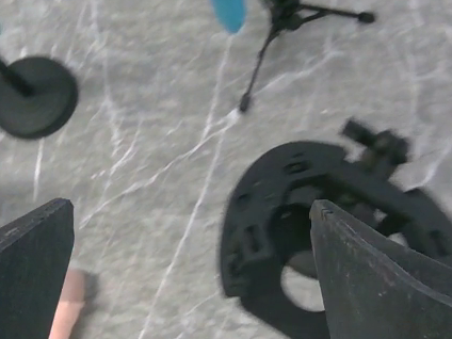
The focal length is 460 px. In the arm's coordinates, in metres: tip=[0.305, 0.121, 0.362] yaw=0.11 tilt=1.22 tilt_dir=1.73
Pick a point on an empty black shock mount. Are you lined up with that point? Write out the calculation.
Empty black shock mount: at (269, 216)
Where the gripper would land if lowered straight down: (245, 283)
Error right in the image: about 0.026 m
Error up in the image: about 0.005 m
Image right, in the arm's axes = (cos(yaw), sin(yaw)) = (cos(0.11), sin(0.11)) = (0.994, 0.110)
Image up, in the arm's axes = (-sin(yaw), cos(yaw)) = (-0.110, 0.994)
Move = error right * image right + error up * image up = 0.026 * (0.994, 0.110) + 0.005 * (-0.110, 0.994) = (0.025, 0.008) m
Target = tip + move = (0.305, 0.121) + (0.025, 0.008) = (0.330, 0.129) m
Distance to move = sqrt(0.025^2 + 0.008^2) = 0.026 m
Lined up (within 0.02 m)? 0.026 >= 0.02, so no
